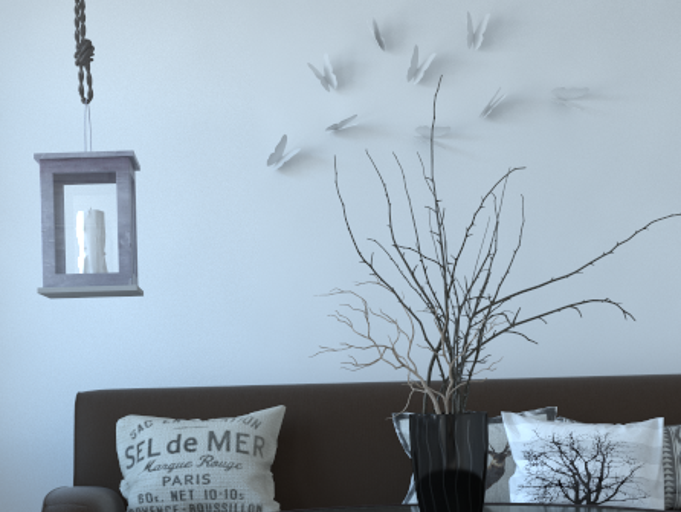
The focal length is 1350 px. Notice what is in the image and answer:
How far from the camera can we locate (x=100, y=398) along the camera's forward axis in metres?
4.16

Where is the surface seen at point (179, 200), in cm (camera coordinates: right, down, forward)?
(-53, -18, 444)

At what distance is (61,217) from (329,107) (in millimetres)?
1584

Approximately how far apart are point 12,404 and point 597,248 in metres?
1.96

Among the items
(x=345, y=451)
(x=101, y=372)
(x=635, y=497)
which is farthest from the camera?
(x=101, y=372)

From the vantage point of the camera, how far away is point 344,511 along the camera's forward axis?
11.8 feet

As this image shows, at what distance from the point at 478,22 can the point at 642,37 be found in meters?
0.52

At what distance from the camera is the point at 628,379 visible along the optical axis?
166 inches

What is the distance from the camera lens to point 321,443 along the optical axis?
13.5 ft

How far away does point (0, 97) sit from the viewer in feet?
14.6

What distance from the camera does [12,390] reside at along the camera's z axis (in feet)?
14.3

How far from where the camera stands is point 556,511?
11.5 feet

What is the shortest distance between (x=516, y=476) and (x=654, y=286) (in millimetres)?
922

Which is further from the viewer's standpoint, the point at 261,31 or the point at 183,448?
the point at 261,31

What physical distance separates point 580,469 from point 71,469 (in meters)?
1.64

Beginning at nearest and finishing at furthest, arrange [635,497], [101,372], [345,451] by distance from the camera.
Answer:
1. [635,497]
2. [345,451]
3. [101,372]

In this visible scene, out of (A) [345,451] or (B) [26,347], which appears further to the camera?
(B) [26,347]

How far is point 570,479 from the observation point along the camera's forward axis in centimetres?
380

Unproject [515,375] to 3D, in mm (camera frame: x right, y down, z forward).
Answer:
(558, 385, 4413)

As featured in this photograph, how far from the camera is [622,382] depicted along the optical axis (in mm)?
4202

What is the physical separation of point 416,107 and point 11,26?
136cm

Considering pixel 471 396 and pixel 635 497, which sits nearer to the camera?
pixel 635 497

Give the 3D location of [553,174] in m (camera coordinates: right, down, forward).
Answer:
(0.68, -0.26, 4.47)
